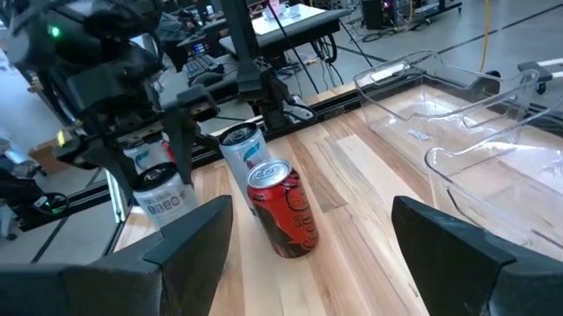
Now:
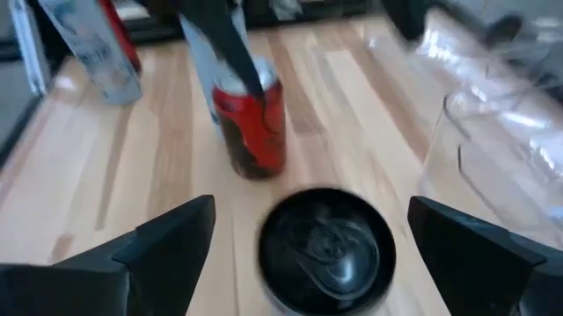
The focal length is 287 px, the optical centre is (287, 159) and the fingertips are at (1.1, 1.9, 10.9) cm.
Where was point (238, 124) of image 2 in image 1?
[270, 210]
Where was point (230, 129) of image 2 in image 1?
[265, 217]
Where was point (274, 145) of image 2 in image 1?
[301, 222]
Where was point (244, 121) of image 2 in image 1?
[273, 207]
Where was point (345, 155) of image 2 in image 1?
[368, 222]
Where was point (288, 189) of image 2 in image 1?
[324, 259]
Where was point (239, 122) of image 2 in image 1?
[270, 208]
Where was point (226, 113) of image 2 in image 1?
[258, 203]
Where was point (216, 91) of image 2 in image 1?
[249, 188]
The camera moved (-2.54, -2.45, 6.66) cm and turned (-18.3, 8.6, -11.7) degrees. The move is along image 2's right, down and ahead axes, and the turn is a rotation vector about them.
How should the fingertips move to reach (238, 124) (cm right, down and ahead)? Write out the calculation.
Same point in image 1: (270, 210)
Lens distortion: small
With the camera's turn undone = (270, 210) rotated by (18.3, -8.6, 11.7) degrees = (225, 109)
Shift in y = 109 − 124 = -15 px
Pixels from centre = 109 − 159 = -50 px
Depth = (focal length × move down − pixels from centre × move ahead) / shift = (287 × (-2.45) − (-50) × 6.66) / (-15) = (-703.15 − (-333)) / (-15) = -370.15 / (-15) = 24.7 cm
Right of the camera = (x − centre x) × depth / focal length = (238 − 287) × 24.7 / 287 = -4.2 cm
Down from the camera = (y − centre y) × depth / focal length = (124 − 159) × 24.7 / 287 = -3.0 cm
Offset = (right, down, depth) − fingertips = (-4.2, -3.0, 24.7) − (1.1, 1.9, 10.9) = (-5.3, -4.9, 13.8) cm
Between the fingers? no
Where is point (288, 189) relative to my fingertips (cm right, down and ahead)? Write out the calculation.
Same point in image 1: (324, 259)
Lens distortion: small
With the camera's turn undone = (324, 259) rotated by (18.3, -8.6, 11.7) degrees = (269, 165)
Shift in y = 165 − 189 = -24 px
Pixels from centre = 165 − 159 = 6 px
Depth = (focal length × move down − pixels from centre × move ahead) / shift = (287 × (-2.45) − 6 × 6.66) / (-24) = (-703.15 − 39.96) / (-24) = -743.11 / (-24) = 31.0 cm
Right of the camera = (x − centre x) × depth / focal length = (288 − 287) × 31.0 / 287 = 0.1 cm
Down from the camera = (y − centre y) × depth / focal length = (189 − 159) × 31.0 / 287 = 3.2 cm
Offset = (right, down, depth) − fingertips = (0.1, 3.2, 31.0) − (1.1, 1.9, 10.9) = (-1.0, 1.3, 20.1) cm
Between the fingers? no
